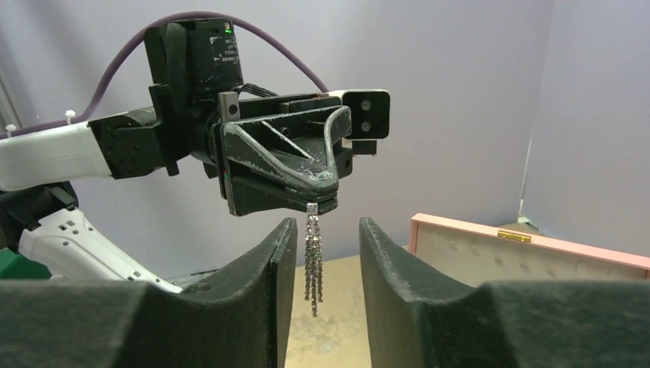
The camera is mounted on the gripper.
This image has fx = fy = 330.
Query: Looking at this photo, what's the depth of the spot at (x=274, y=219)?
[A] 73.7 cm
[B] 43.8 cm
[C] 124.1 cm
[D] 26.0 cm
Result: [A] 73.7 cm
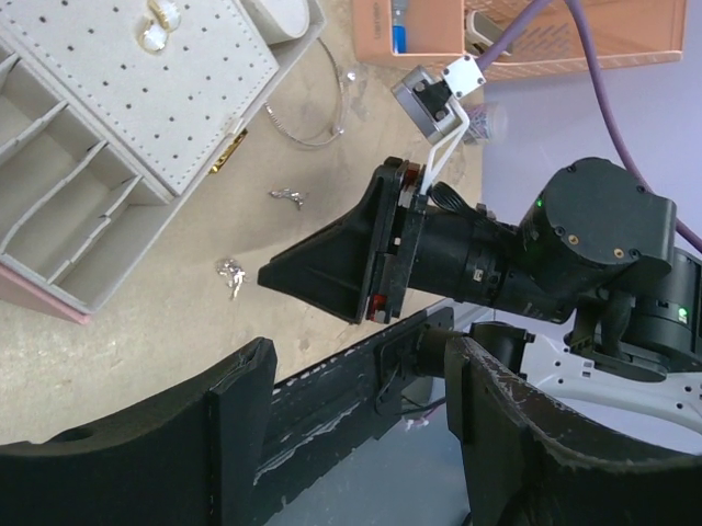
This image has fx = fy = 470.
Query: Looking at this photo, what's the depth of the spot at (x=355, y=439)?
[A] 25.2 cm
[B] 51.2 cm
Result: [B] 51.2 cm
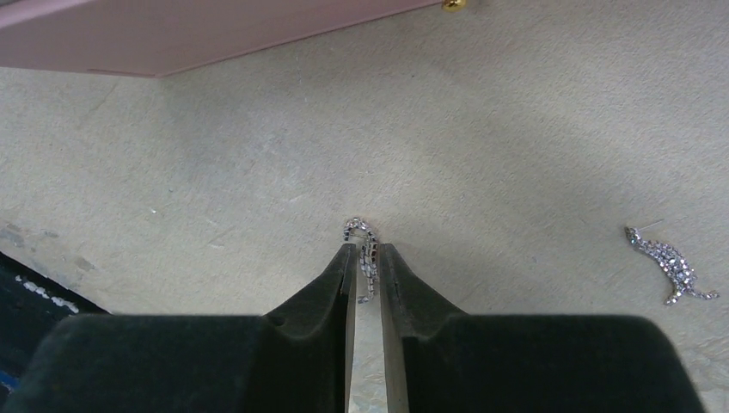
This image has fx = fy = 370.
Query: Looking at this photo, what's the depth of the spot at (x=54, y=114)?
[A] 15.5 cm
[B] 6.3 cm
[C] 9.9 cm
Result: [A] 15.5 cm
